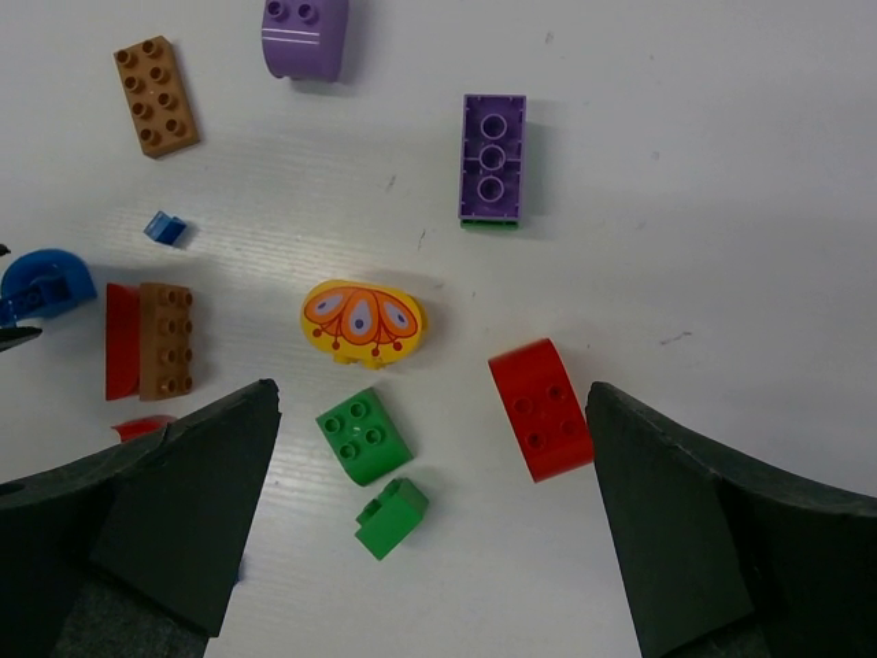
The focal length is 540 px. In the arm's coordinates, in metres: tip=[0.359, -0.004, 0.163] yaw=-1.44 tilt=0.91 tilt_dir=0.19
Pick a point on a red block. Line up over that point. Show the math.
Red block: at (537, 394)
Spot straight below the gripper: (465, 368)
Error right in the picture ≈ 0.036 m
Error up in the picture ≈ -0.009 m
Picture right, in the arm's axes = (cos(yaw), sin(yaw)) = (cos(-1.44), sin(-1.44)) = (0.130, -0.991)
Picture up, in the arm's axes = (-sin(yaw), cos(yaw)) = (0.991, 0.130)
Move = error right × picture right + error up × picture up = 0.036 × (0.130, -0.991) + (-0.009) × (0.991, 0.130) = (-0.004, -0.037) m
New position = tip + move = (0.359, -0.004) + (-0.004, -0.037) = (0.355, -0.041) m
Length of the move = √((-0.004)² + (-0.037)²) = 0.037 m
Already lined up (within 0.02 m)? 0.037 ≥ 0.02, so no
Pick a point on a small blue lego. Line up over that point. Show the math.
Small blue lego: at (47, 281)
Spot straight below the gripper: (465, 368)
Error right in the picture ≈ -0.235 m
Error up in the picture ≈ 0.049 m
Picture right, in the arm's axes = (cos(yaw), sin(yaw)) = (cos(-1.44), sin(-1.44)) = (0.130, -0.991)
Picture up, in the arm's axes = (-sin(yaw), cos(yaw)) = (0.991, 0.130)
Move = error right × picture right + error up × picture up = -0.235 × (0.130, -0.991) + 0.049 × (0.991, 0.130) = (0.018, 0.239) m
New position = tip + move = (0.359, -0.004) + (0.018, 0.239) = (0.377, 0.235) m
Length of the move = √(0.018² + 0.239²) = 0.240 m
Already lined up (within 0.02 m)? 0.240 ≥ 0.02, so no
